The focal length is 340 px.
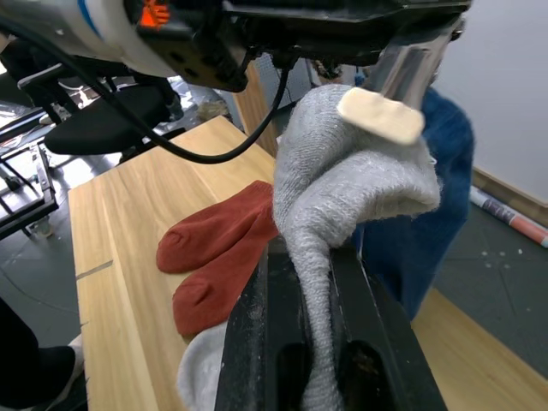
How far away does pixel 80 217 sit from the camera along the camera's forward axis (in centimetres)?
49.8

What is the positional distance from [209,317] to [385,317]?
27.0cm

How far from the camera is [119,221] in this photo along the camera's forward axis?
1.554 ft

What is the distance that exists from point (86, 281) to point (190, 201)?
0.529 ft

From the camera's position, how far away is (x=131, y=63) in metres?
0.154

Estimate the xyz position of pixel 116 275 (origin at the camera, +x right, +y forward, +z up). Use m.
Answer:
(-0.188, 0.396, -0.084)

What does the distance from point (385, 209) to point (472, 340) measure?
0.245 meters

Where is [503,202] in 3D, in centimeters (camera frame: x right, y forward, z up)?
(79.5, 114.5, 0.9)

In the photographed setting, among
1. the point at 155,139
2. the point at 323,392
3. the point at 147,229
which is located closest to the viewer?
the point at 323,392

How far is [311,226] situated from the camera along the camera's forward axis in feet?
0.232

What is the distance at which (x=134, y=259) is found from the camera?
1.353ft

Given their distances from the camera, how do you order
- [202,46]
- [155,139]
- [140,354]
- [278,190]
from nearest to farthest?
[278,190]
[202,46]
[155,139]
[140,354]

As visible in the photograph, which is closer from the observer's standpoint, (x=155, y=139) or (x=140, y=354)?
(x=155, y=139)

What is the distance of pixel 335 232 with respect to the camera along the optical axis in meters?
0.070

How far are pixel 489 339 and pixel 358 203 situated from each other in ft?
0.834

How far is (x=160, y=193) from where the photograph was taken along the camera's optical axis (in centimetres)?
49.8

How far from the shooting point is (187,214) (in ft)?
1.477

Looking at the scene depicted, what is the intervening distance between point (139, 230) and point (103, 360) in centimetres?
17.6

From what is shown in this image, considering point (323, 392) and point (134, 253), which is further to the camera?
point (134, 253)

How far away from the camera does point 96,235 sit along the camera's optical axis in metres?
0.460

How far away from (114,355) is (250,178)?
0.265 metres

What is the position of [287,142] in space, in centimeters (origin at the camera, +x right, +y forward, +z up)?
(0.3, 8.5, 1.6)

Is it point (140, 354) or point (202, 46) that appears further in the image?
point (140, 354)
